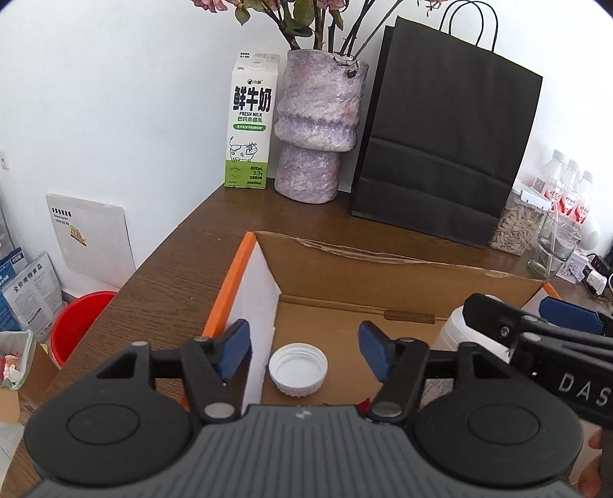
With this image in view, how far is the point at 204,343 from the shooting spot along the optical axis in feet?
0.324

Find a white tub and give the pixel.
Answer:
(456, 337)

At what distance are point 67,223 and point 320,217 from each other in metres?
0.902

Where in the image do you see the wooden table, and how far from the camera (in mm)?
(184, 268), 292 mm

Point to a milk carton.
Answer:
(251, 123)

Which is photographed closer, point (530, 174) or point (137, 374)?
point (137, 374)

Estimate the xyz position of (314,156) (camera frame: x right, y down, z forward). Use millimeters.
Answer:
(15, -155, 425)

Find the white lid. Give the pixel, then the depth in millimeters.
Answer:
(298, 369), 198 millimeters

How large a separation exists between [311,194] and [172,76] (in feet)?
1.304

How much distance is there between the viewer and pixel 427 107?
1.155ft

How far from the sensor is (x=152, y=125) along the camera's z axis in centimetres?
53.1

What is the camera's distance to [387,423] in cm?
5.5

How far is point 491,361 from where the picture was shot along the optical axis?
3.03 inches

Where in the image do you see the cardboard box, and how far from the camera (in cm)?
(402, 276), 25.2 cm

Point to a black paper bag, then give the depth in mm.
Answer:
(444, 142), 371 mm

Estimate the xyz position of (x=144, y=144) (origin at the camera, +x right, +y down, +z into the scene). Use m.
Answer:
(-0.375, -0.262, 0.560)

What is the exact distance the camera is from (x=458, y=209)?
0.418 m

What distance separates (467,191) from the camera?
40.1cm

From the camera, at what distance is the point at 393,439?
4.8cm

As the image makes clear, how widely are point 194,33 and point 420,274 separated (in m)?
0.589

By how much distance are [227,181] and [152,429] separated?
0.467m

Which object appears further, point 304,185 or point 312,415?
point 304,185

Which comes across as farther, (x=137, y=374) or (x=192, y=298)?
(x=192, y=298)
